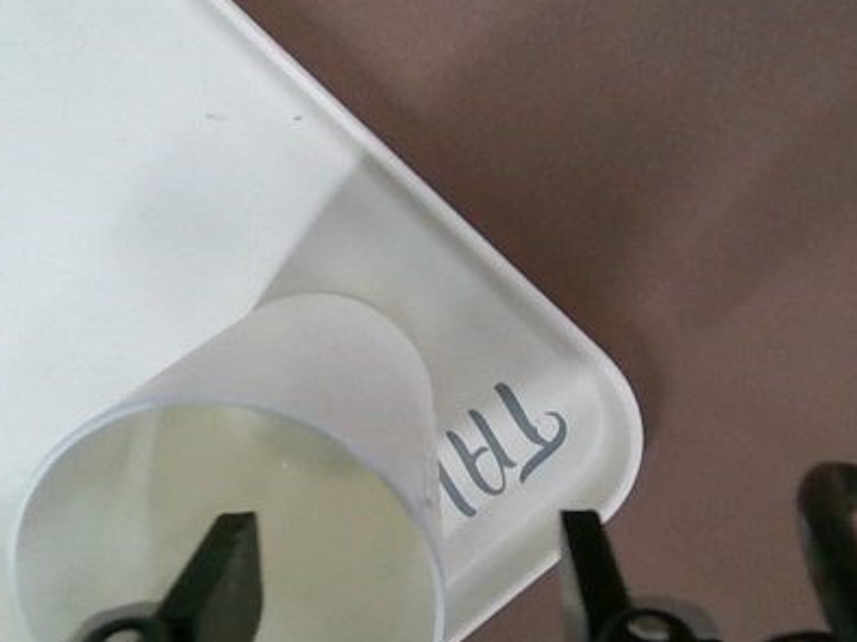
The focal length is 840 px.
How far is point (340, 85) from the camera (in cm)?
20.5
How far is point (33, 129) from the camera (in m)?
0.209
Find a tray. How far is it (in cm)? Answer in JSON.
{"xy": [44, 162], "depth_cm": 21.1}
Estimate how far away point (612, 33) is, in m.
0.198
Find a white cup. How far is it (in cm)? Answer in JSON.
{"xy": [116, 503], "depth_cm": 17.1}
